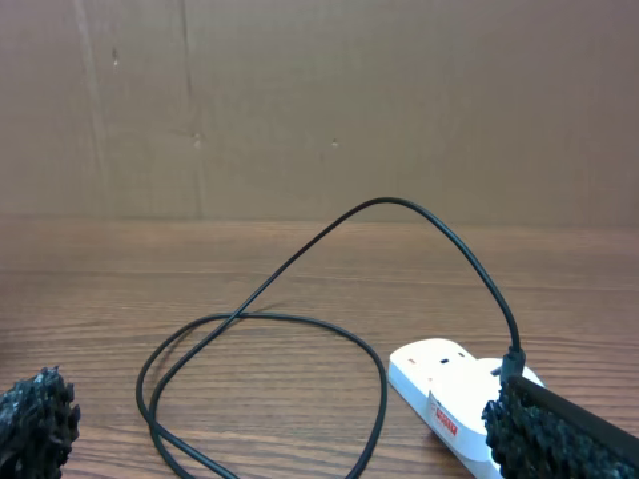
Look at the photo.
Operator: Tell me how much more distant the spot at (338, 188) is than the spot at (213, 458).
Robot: Approximately 33.8 centimetres.
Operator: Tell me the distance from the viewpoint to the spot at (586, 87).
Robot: Approximately 56.1 centimetres.
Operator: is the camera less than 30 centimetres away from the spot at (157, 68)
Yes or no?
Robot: No.
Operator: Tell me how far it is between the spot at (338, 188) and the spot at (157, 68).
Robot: Approximately 29.1 centimetres.
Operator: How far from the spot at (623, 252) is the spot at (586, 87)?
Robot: Approximately 21.2 centimetres.
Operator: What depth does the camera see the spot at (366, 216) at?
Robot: Approximately 63.7 centimetres.
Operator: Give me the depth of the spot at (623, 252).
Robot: Approximately 56.4 centimetres.
